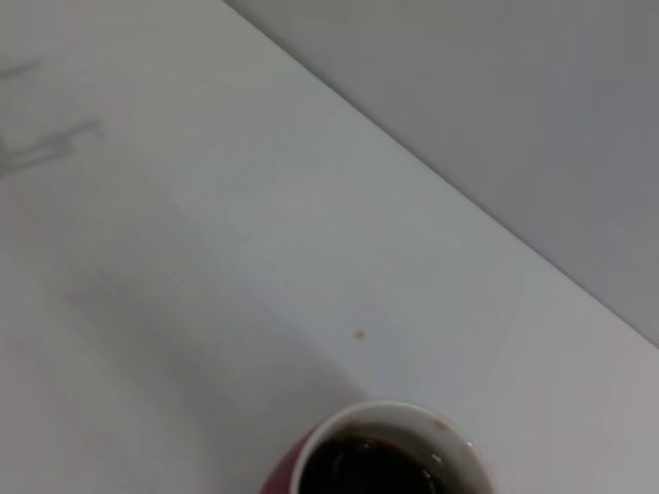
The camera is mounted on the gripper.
Compare the depth of the point at 271,423 and the point at 71,108. Which is farther? Answer: The point at 71,108.
What is the range offset of the point at 335,86 behind the point at 566,47? Answer: Around 0.150 m.
Find the real distance, not the image one, between the point at 566,47 and the point at 271,423. Answer: Around 0.252 m.
Tell me how far into the scene the point at 615,421 sits, measured from the camera. Answer: Around 0.373 m.
What is the depth value of the point at 396,342? Answer: Around 0.369 m.
Give the 3D distance separating the point at 335,86 and the point at 71,108. Answer: Around 0.190 m.
At what distance from the camera does the point at 352,35 appear? Answer: Around 0.433 m.
